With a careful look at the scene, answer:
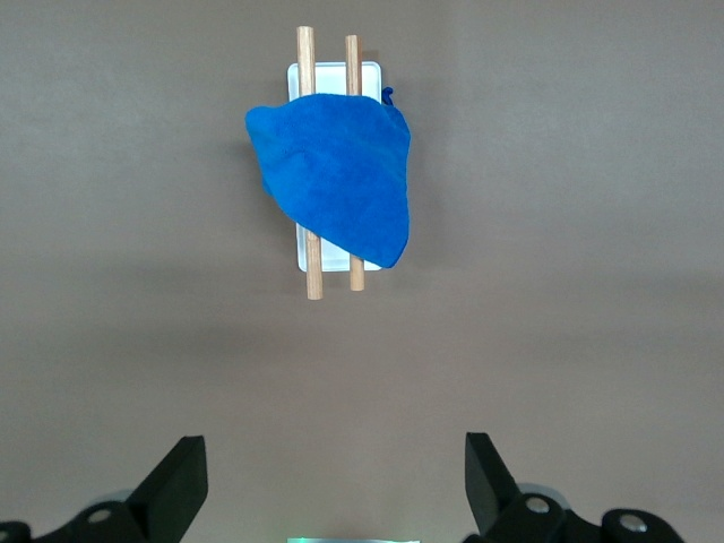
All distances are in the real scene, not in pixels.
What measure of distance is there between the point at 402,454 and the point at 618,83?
54.2 centimetres

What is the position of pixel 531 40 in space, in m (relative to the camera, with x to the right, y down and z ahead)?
(0.190, -0.271, 0.499)

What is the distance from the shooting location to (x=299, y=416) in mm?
592

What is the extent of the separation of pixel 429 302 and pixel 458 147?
194 millimetres

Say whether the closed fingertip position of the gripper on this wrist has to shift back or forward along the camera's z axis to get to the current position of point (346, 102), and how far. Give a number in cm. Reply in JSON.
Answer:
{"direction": "forward", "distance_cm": 22.2}

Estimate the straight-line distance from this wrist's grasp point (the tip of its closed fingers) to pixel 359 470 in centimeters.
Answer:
49.2

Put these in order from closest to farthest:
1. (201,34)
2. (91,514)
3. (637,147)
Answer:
(91,514), (201,34), (637,147)

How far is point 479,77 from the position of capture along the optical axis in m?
0.507

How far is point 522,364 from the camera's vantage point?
1.906 ft

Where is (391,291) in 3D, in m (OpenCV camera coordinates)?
(0.034, 0.019, 0.558)

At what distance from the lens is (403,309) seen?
56.3 centimetres

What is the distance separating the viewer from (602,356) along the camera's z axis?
1.903ft

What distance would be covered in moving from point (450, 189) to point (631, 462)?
0.464 m

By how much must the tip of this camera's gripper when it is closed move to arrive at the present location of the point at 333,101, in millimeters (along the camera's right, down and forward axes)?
(-18, -213, 213)

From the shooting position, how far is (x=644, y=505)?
24.69 inches

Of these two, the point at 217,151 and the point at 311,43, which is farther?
the point at 217,151

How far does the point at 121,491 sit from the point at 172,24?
61.1cm

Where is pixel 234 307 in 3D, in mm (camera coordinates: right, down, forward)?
(-167, 39, 560)

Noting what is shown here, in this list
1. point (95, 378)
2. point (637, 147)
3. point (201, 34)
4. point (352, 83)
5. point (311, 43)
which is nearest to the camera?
point (311, 43)

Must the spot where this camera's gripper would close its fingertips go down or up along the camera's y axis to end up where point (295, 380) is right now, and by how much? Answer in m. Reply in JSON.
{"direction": "down", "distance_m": 0.076}

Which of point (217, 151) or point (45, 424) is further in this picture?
point (45, 424)

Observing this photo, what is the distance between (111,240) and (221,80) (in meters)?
0.237

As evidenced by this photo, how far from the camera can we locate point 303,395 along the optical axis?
586mm

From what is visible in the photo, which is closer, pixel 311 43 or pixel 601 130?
pixel 311 43

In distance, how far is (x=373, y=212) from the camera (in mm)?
414

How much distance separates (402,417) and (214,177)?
1.294 feet

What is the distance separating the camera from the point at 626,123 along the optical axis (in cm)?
52.0
